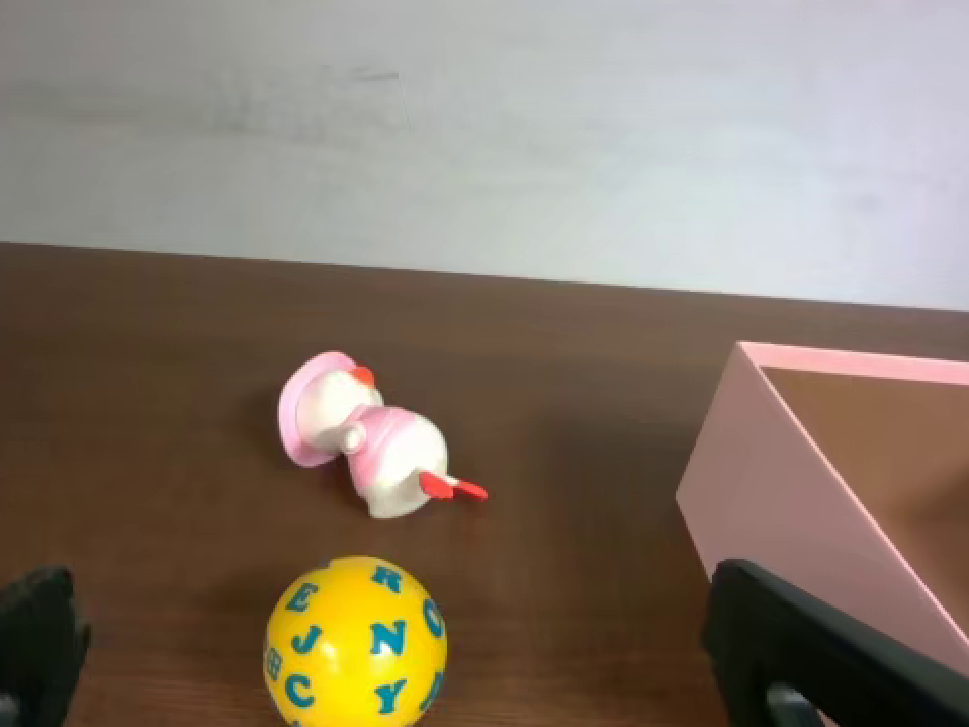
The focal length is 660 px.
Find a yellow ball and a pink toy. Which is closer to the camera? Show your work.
Yellow ball: pixel (355, 640), depth: about 22.3 cm
Pink toy: pixel (338, 422), depth: about 34.9 cm
Comparison: 22.3 < 34.9
Answer: yellow ball
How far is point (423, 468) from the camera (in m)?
0.331
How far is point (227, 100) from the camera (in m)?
0.549
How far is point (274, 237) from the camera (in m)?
0.606
